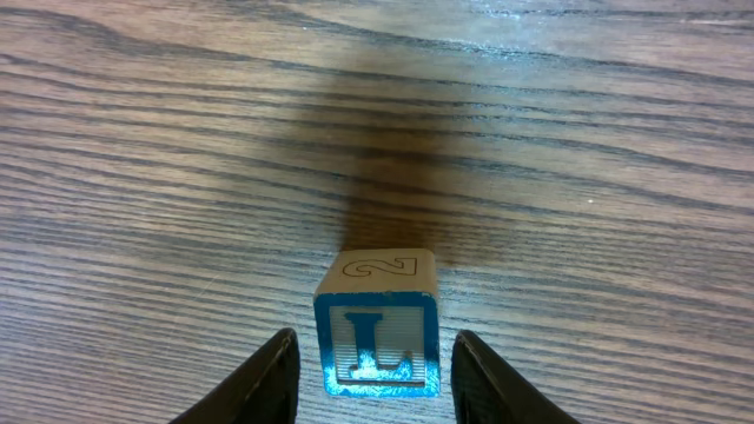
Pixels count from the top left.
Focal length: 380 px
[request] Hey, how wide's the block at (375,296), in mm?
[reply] It measures about 29 millimeters.
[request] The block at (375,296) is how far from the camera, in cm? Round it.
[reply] Its depth is about 9 centimeters.
